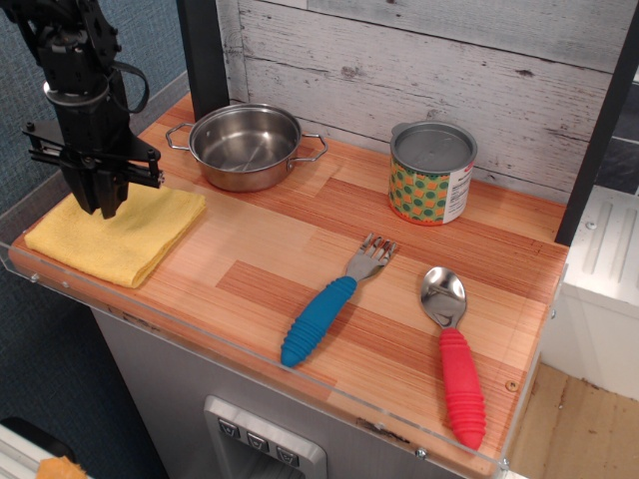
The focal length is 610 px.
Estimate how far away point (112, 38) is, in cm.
39.6
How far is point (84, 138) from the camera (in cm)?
41.7
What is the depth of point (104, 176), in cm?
43.6
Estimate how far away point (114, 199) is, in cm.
45.4
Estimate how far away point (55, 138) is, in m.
0.431
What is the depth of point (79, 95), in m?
0.392
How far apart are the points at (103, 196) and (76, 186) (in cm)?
2.1
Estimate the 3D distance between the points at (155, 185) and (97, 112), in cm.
6.6
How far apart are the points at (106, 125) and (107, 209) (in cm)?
7.2
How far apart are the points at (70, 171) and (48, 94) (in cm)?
6.6
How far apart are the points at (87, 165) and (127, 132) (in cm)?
3.9
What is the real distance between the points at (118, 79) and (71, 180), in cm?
8.4
